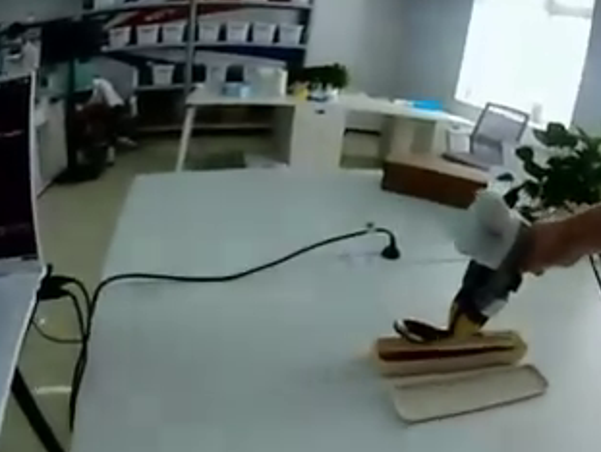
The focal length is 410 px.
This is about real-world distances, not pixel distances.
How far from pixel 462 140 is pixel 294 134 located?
4.726ft

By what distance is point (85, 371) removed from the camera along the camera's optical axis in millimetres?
452

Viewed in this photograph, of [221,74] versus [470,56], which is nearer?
[470,56]

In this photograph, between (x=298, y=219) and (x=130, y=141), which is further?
(x=130, y=141)

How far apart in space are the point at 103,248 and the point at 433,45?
4.44 m

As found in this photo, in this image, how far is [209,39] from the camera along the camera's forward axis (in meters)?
5.15

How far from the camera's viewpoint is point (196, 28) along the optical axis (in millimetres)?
5059

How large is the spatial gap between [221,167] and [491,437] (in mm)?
3690

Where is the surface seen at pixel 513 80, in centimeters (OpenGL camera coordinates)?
(197.3, 152.1, -344.2)

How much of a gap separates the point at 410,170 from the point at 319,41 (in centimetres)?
486.8

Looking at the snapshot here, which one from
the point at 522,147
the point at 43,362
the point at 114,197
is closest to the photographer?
the point at 522,147

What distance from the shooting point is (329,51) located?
17.711 ft

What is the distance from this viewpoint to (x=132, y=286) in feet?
2.08

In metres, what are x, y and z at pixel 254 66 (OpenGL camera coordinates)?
(-0.688, 2.220, -5.375)

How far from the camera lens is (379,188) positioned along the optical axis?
1.19m

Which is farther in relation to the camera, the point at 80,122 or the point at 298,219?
the point at 80,122

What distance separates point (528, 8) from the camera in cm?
313.6

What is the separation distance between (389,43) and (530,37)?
8.450 ft

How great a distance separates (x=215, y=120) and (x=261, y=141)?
0.82 meters

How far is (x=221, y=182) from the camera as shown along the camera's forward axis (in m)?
1.13

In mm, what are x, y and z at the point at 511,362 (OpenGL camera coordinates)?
(300, -188, -506)

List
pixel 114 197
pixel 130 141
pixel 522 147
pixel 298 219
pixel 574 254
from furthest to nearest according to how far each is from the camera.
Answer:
pixel 130 141 > pixel 114 197 > pixel 522 147 > pixel 298 219 > pixel 574 254

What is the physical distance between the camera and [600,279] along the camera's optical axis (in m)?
0.79
